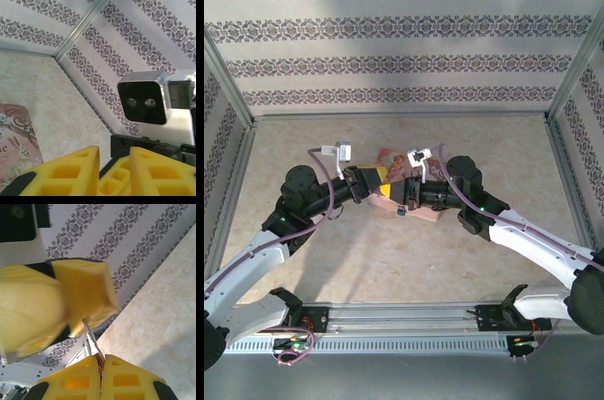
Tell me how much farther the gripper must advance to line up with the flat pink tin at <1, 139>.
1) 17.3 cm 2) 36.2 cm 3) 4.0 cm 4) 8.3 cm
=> 1
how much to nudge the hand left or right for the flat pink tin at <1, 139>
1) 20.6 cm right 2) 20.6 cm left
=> 2
